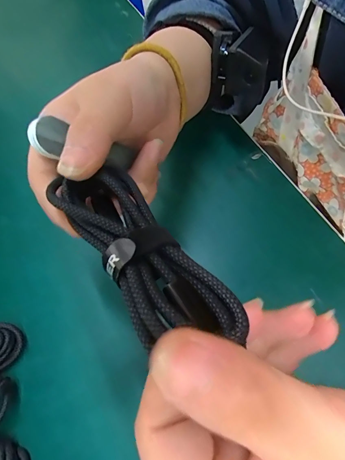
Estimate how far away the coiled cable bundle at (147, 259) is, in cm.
11.1
